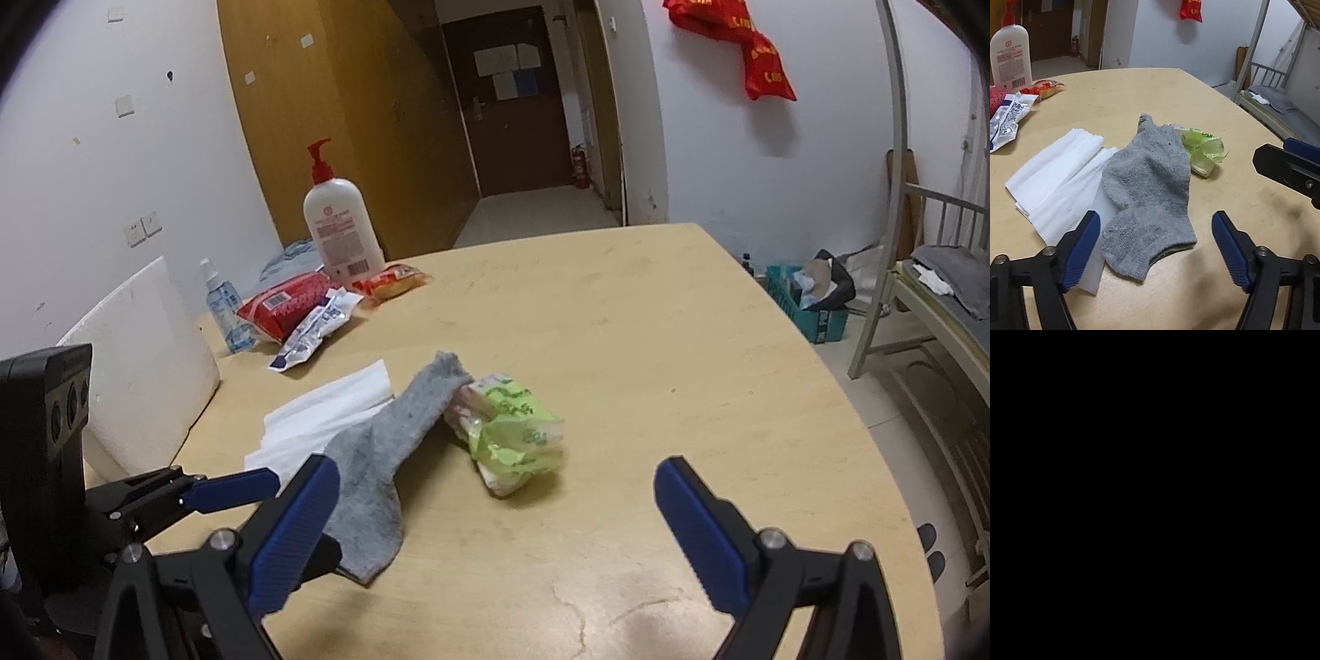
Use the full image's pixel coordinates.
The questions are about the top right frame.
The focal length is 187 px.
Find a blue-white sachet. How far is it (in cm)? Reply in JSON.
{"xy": [1003, 125], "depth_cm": 18.3}
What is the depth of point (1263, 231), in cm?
16.5
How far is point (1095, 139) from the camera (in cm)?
20.5
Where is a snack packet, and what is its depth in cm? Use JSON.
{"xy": [1045, 89], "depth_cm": 26.5}
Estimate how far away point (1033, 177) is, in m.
0.156
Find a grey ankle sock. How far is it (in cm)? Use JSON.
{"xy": [1148, 192], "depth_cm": 15.6}
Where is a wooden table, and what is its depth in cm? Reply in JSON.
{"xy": [1239, 141], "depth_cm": 27.8}
